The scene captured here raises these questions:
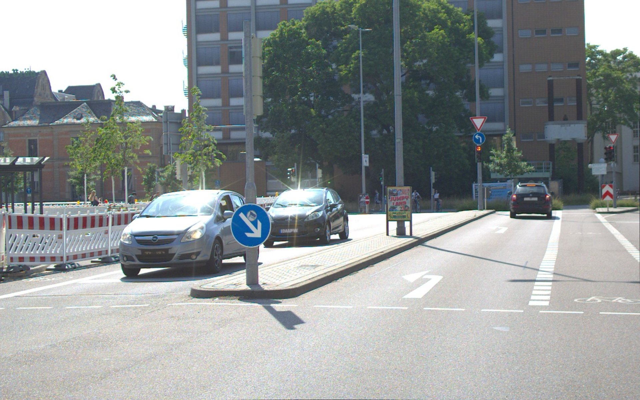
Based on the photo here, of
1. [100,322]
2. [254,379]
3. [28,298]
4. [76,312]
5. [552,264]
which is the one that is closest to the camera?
[254,379]

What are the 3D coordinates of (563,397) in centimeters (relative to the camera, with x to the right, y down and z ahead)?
(176, 144, 820)

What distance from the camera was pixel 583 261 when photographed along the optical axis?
868 inches

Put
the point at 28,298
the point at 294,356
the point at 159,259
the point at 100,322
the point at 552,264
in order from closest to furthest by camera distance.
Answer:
the point at 294,356 → the point at 100,322 → the point at 28,298 → the point at 159,259 → the point at 552,264

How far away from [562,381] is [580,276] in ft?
33.1

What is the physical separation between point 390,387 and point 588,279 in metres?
9.89

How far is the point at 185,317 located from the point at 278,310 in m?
1.20

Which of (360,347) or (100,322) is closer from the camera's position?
(360,347)

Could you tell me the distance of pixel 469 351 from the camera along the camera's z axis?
10.5 meters

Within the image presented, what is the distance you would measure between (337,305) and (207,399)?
245 inches

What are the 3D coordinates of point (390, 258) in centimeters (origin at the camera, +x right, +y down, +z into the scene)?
(140, 120, 2201)

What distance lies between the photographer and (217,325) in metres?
12.4

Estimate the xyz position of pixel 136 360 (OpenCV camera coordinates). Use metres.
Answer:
(-1.59, 1.43, 10.01)

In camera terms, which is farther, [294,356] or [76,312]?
[76,312]

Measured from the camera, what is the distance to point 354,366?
381 inches

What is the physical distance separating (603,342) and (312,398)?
398cm

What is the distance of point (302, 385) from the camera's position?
8739 mm

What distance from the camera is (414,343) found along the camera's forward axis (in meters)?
11.0

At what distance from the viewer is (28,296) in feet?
55.4

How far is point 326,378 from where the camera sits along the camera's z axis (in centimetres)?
900

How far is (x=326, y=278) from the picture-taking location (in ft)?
54.9

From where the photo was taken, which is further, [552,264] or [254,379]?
[552,264]

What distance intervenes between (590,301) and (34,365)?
309 inches
